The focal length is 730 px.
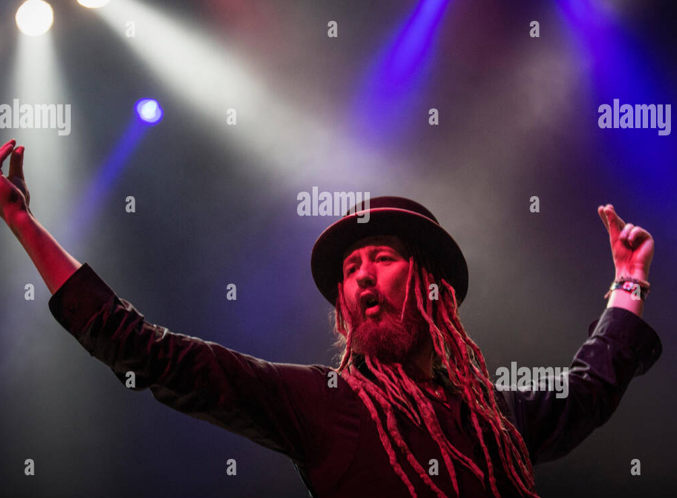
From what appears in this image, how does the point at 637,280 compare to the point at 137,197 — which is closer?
the point at 637,280

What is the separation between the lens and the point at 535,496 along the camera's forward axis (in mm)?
2368

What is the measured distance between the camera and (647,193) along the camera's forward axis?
10.7 feet

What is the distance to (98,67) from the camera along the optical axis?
3.46 meters

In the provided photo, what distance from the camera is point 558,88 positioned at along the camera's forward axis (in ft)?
11.1

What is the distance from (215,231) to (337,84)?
0.89m

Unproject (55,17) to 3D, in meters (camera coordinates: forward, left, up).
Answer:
(3.47, 1.35, 1.10)

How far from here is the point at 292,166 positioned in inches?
132

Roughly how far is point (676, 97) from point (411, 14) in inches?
50.1

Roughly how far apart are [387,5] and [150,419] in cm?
219

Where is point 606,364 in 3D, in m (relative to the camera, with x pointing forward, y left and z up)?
(2.55, -0.93, -0.40)

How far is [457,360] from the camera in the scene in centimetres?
248

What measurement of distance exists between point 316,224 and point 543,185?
3.39 ft

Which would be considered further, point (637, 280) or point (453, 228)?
point (453, 228)

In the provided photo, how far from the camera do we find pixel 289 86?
11.3ft

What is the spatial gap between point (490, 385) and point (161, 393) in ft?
3.52

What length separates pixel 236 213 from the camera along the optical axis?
10.9ft

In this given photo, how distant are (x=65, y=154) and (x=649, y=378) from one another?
2796 mm

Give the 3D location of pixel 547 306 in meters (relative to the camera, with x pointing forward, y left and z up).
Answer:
(3.24, -0.92, -0.25)

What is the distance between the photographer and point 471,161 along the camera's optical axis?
3.33 m

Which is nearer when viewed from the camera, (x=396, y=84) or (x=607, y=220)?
(x=607, y=220)
